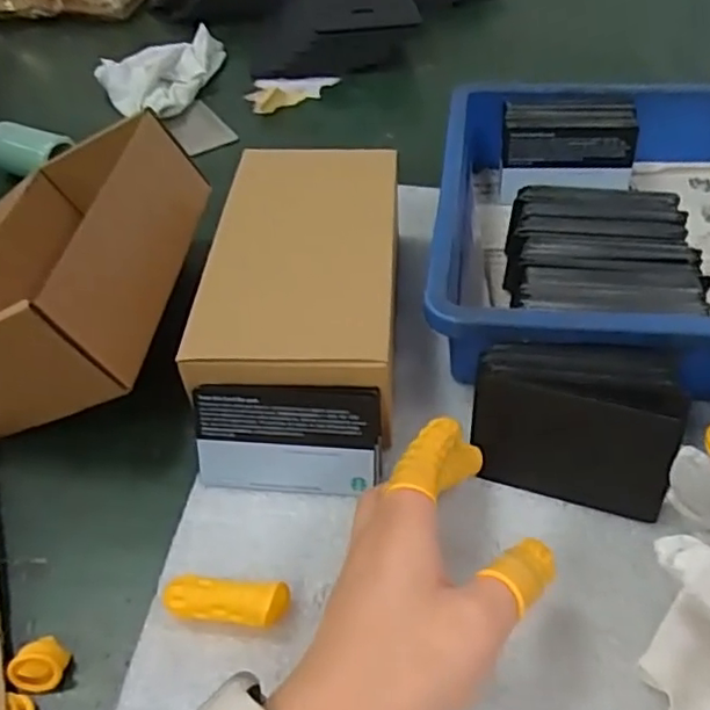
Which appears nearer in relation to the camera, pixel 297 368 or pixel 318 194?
pixel 297 368

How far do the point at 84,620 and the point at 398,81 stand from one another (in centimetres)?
51.6

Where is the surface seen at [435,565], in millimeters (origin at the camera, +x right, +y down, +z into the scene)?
(28, 74, 244)

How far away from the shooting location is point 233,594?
0.287m

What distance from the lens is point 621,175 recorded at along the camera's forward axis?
1.530 feet

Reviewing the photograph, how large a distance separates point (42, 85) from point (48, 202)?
0.396m

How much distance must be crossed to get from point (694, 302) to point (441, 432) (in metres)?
0.142

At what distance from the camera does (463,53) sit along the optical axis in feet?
2.197

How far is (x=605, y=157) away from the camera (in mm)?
454

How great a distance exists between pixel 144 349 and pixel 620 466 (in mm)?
237

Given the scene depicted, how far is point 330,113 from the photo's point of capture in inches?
23.38

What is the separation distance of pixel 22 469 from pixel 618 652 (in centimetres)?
29.3

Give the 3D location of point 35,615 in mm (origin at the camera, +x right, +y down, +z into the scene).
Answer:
(-140, 114, 303)

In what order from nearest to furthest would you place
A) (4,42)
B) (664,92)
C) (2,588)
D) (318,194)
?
1. (2,588)
2. (318,194)
3. (664,92)
4. (4,42)

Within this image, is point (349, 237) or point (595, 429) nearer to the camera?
point (595, 429)

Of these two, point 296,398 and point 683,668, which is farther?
point 296,398

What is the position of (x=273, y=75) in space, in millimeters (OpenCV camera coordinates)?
(-74, -254, 631)

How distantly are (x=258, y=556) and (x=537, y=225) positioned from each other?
22.6 centimetres

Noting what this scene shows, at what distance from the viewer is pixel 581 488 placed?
0.323 meters

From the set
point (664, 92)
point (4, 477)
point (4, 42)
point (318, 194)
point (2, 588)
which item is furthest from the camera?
point (4, 42)

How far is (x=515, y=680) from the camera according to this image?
27.3 centimetres

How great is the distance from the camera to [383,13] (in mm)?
637

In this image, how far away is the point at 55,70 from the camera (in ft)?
2.454
